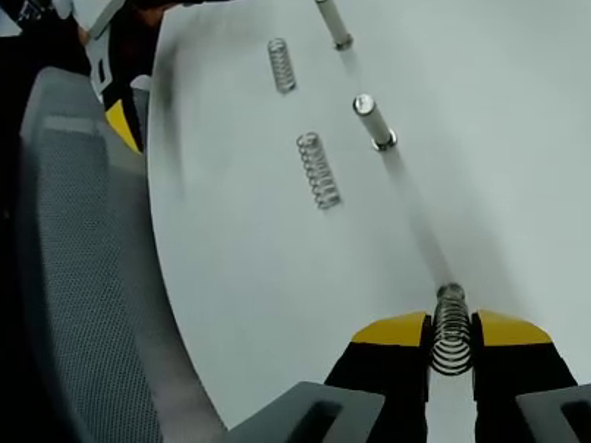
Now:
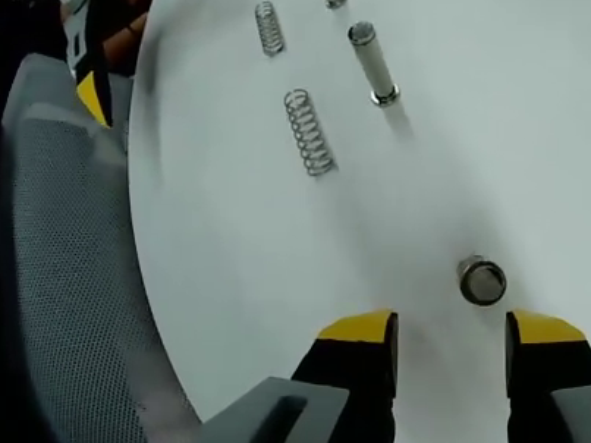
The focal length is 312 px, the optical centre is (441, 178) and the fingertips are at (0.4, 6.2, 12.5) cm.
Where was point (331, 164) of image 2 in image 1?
[338, 198]
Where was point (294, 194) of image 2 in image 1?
[304, 222]
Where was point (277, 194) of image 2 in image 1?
[291, 221]
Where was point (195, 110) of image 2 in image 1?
[214, 135]
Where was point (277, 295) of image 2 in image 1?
[292, 308]
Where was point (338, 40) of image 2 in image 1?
[343, 84]
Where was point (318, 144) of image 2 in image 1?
[327, 179]
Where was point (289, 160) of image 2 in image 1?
[300, 192]
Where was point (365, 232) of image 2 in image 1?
[369, 259]
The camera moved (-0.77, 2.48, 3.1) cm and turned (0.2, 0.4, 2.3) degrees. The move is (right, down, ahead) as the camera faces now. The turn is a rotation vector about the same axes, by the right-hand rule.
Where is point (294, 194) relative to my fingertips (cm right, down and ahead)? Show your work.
Same point in image 1: (304, 222)
Lens distortion: too large to triangulate
Estimated depth ~ 15.9 cm
Right of the camera ~ -8.2 cm
Down from the camera ~ 0.9 cm
Offset = (right, down, depth) - fingertips = (-8.2, 0.9, 15.9) - (0.4, 6.2, 12.5) = (-8.6, -5.3, 3.4) cm
Would closing now pinch that exact spot? no
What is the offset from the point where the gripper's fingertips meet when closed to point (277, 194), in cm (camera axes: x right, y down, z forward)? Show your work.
Same point in image 1: (291, 221)
Lens distortion: too large to triangulate
Estimated depth ~ 15.9 cm
Right of the camera ~ -9.3 cm
Down from the camera ~ 0.9 cm
Offset = (right, down, depth) - fingertips = (-9.3, 0.9, 15.9) - (0.4, 6.2, 12.5) = (-9.7, -5.3, 3.4) cm
Would closing now pinch that exact spot? no
